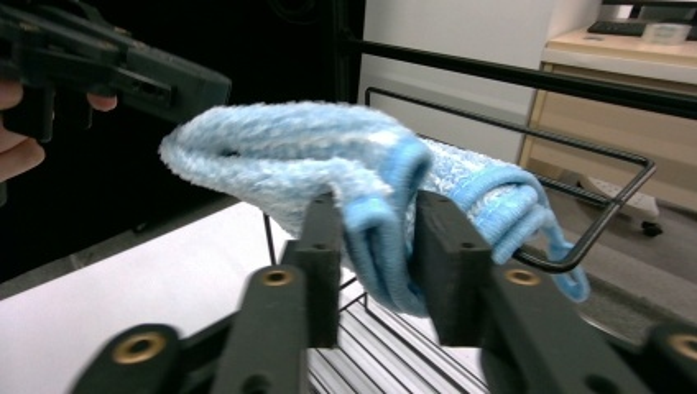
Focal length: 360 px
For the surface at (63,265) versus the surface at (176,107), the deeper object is the surface at (63,265).
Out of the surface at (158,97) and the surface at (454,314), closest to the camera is the surface at (454,314).
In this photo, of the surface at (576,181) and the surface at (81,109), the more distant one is the surface at (576,181).
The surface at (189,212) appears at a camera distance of 165.1 centimeters.
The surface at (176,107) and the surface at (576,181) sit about 198.7 centimeters from each other.
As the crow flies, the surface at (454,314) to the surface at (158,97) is 14.0 centimeters.
